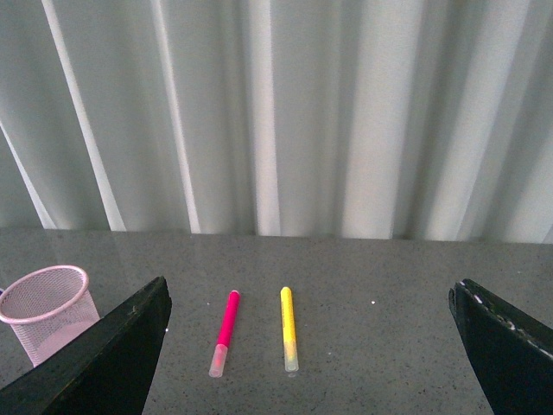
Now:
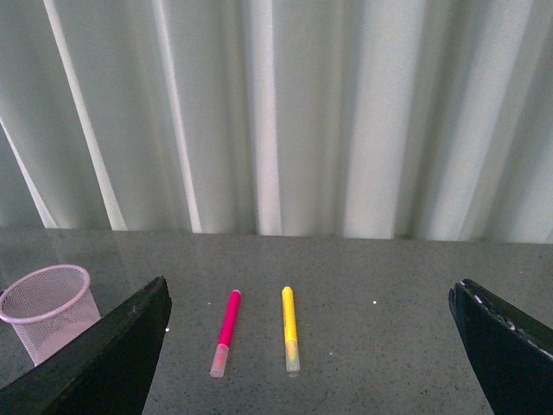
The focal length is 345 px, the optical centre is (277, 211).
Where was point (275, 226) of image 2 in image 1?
[274, 226]
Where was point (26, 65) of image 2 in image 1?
[25, 66]
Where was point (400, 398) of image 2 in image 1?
[398, 397]
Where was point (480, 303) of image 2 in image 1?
on the gripper
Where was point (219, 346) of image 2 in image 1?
[218, 346]
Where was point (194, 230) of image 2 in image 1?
[193, 231]
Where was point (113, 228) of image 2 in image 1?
[112, 229]
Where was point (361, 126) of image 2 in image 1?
[359, 127]
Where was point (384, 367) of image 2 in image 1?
[383, 367]
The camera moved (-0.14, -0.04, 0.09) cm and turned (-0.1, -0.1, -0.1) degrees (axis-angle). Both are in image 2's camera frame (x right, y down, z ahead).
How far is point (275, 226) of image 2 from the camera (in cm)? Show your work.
Match in image 1: (274, 226)
Lens distortion: small
Without the rotation = (274, 226) rotated by (0.1, 0.1, 0.1) degrees = (275, 225)
Shift in y = 225 - 226 = -1 px, too small to triangulate
Depth ≈ 63.6 cm
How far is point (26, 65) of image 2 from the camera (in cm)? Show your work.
Match in image 1: (25, 66)
Lens distortion: small
Without the rotation = (25, 66) rotated by (0.1, 0.1, 0.1) degrees = (26, 65)
Shift in x = 26 - 26 = 0 px, too small to triangulate
Depth ≈ 53.9 cm
